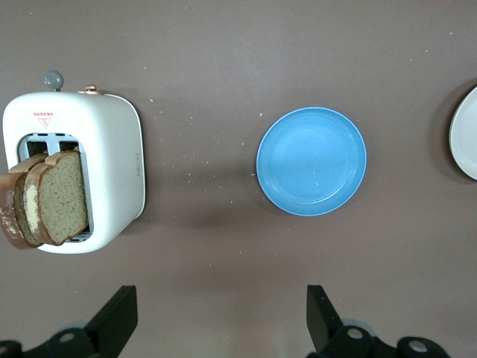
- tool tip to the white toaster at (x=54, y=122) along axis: 20.9 centimetres.
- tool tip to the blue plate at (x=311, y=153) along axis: 37.7 centimetres.
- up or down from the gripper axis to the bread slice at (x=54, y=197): Up.
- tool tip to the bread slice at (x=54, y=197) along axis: 17.7 centimetres.
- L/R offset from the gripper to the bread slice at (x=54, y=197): 21.1 centimetres to the left.
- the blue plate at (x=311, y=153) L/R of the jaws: Right.
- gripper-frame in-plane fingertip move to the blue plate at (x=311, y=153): 14.0 centimetres to the right / 8.3 centimetres up.
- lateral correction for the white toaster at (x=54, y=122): Left.
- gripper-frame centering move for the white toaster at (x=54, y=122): 22.6 centimetres to the left / 12.0 centimetres up.
